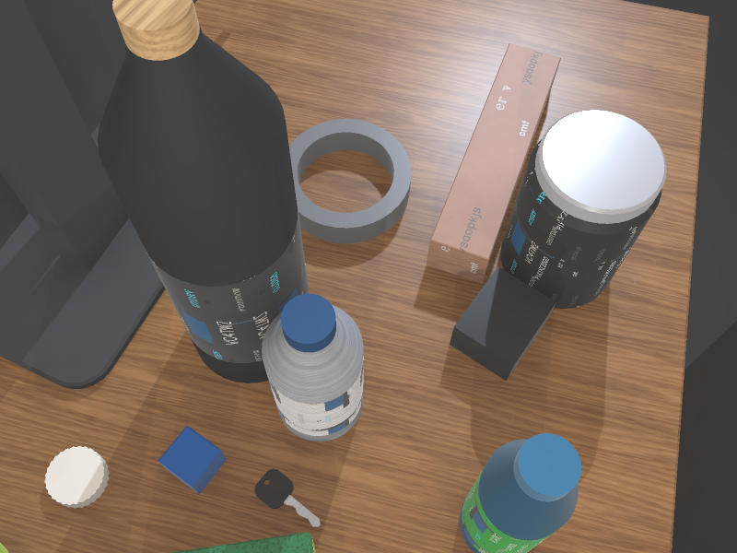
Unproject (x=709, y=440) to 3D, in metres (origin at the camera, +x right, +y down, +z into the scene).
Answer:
(0.528, 0.253, 1.202)

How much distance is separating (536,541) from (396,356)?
7.10 inches

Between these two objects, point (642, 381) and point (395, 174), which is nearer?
point (642, 381)

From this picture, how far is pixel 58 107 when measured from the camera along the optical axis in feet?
1.553

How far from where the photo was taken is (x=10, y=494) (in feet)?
1.695

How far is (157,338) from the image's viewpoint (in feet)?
1.865

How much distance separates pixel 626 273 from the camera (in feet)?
1.956

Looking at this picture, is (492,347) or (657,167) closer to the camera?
(657,167)

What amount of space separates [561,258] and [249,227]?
231mm

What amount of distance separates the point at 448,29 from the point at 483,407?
14.02 inches

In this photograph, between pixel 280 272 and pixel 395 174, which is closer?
pixel 280 272

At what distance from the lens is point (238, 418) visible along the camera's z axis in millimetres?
541

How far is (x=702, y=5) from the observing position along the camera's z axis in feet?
6.532

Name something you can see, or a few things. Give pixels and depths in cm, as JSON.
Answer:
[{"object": "jar", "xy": [582, 205], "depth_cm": 46.5}, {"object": "bottle", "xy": [315, 368], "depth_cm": 43.7}]

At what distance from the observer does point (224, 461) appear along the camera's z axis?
52.4 cm

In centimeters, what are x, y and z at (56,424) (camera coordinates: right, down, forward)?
(-21.6, 10.2, 53.9)

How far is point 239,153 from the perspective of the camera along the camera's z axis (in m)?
0.342

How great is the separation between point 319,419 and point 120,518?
0.150 m
